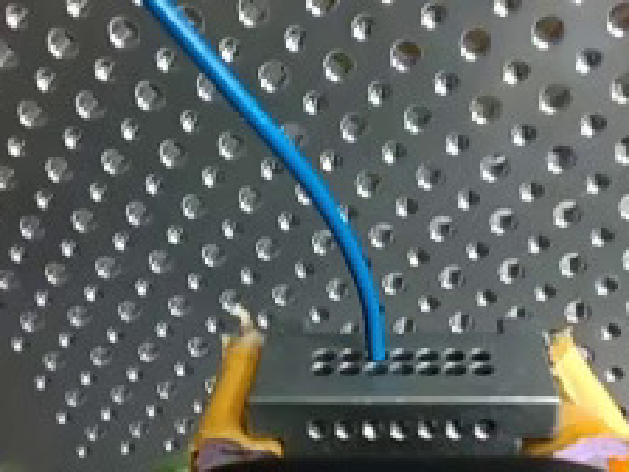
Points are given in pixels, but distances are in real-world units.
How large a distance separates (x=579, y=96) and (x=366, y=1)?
6.7 centimetres

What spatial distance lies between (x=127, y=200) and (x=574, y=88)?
15.0 centimetres

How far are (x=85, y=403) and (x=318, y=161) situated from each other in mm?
157

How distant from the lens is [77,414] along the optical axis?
360mm

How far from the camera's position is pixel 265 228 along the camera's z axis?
28.7 centimetres

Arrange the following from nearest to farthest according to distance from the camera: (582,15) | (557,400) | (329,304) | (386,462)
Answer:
1. (386,462)
2. (557,400)
3. (582,15)
4. (329,304)

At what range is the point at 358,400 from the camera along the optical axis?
4.73 inches

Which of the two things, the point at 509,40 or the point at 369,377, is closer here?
the point at 369,377

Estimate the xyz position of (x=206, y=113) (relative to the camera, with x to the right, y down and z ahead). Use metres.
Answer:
(-0.033, -0.038, 0.266)

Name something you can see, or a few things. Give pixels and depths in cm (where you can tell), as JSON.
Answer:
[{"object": "black connector", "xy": [402, 391], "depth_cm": 12.1}, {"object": "blue cable", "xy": [254, 116]}]

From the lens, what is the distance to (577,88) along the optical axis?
0.24 meters

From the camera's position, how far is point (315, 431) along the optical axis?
0.12 metres

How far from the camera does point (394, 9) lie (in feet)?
0.78

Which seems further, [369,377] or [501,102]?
[501,102]

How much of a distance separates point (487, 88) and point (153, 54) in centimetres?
10.0

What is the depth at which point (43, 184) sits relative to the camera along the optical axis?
0.961ft

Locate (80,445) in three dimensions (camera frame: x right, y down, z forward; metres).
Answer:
(-0.100, 0.090, 0.372)

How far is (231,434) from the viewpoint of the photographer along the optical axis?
12.4 cm
